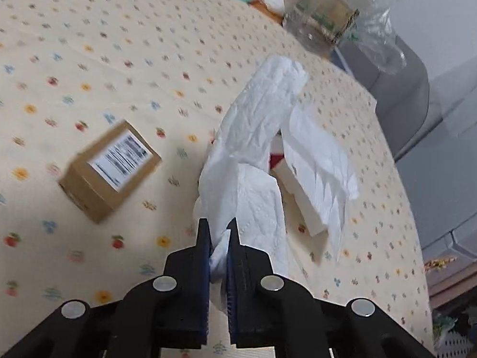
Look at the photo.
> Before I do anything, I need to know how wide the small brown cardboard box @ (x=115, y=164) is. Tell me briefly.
Probably around 31 mm.
